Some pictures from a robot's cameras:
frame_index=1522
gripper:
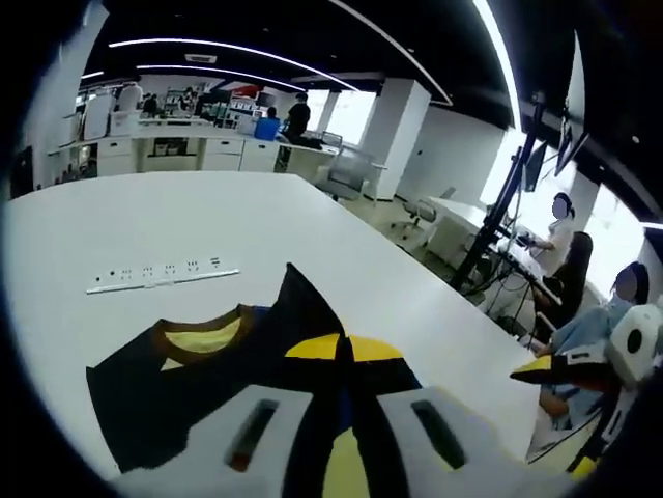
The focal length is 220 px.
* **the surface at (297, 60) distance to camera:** 3.76 m.
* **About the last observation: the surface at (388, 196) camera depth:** 4.68 m.
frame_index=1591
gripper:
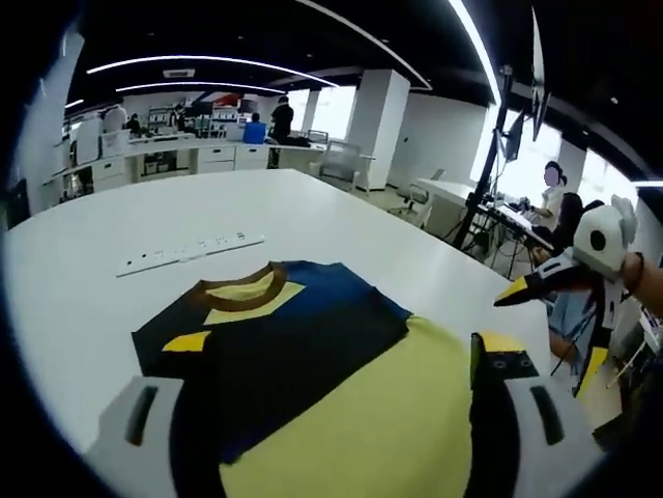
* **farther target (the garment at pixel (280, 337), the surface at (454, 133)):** The surface at (454, 133).
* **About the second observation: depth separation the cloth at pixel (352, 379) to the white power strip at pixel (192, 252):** 0.12 m.
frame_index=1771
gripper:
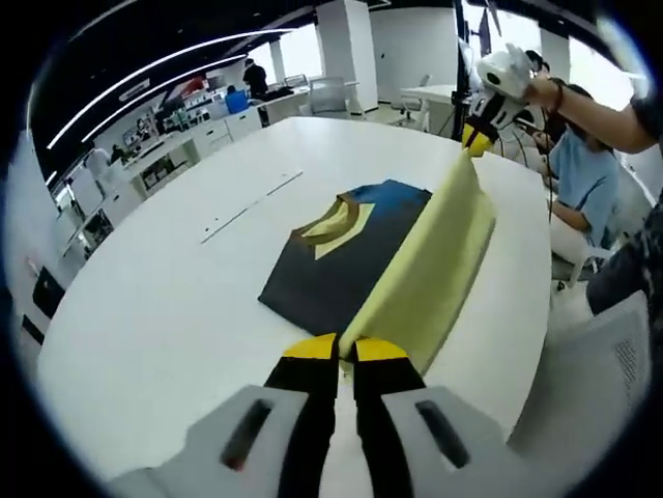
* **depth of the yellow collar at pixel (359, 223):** 0.36 m.
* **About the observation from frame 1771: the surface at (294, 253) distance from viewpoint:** 0.33 m.
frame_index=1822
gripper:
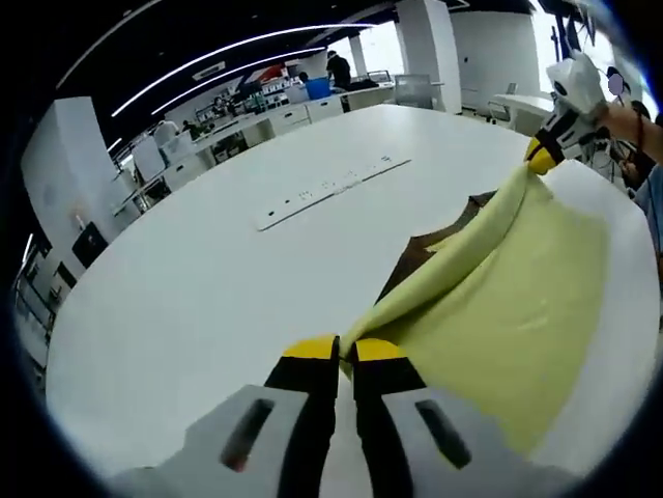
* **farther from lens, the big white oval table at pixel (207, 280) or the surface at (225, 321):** The big white oval table at pixel (207, 280).
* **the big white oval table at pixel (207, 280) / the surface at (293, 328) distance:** 0.15 m.
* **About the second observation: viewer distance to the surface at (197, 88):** 4.10 m.
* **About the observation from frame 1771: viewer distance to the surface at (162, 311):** 0.27 m.
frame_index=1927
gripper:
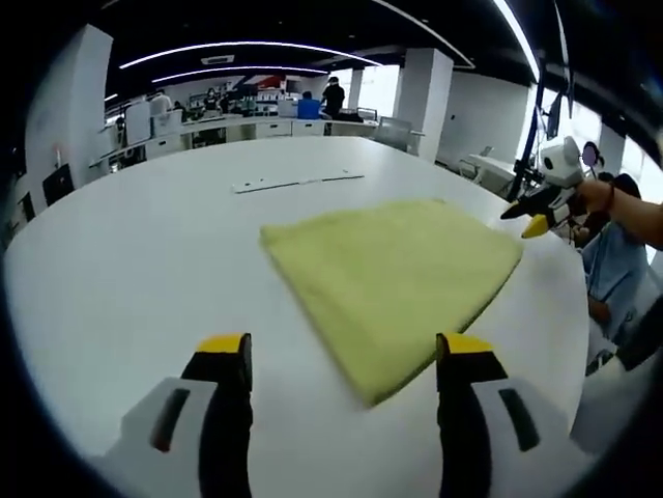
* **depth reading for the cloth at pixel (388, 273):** 0.22 m.
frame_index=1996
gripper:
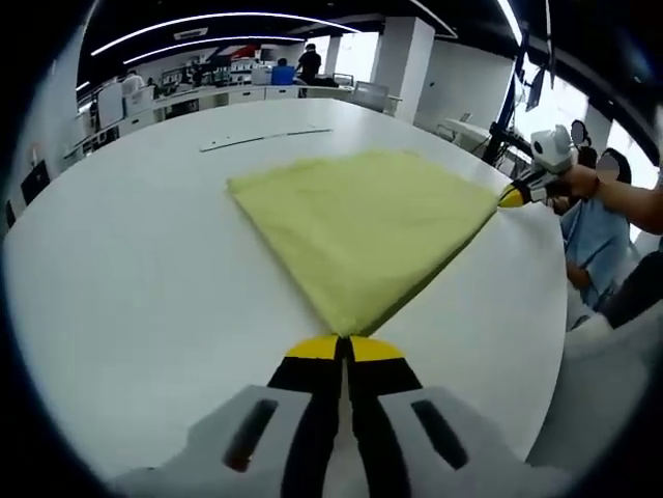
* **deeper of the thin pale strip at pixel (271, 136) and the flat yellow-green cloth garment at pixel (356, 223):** The thin pale strip.
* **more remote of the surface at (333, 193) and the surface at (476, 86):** The surface at (476, 86).
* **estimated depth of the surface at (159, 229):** 0.17 m.
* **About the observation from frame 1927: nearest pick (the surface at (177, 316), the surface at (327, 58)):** The surface at (177, 316).
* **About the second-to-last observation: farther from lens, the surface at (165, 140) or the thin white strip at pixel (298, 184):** The surface at (165, 140).
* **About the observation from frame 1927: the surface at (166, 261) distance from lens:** 0.20 m.
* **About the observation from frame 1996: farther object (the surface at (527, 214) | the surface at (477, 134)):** The surface at (477, 134).
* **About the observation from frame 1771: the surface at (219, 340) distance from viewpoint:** 0.24 m.
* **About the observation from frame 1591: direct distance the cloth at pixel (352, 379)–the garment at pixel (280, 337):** 0.09 m.
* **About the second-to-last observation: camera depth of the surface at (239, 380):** 0.07 m.
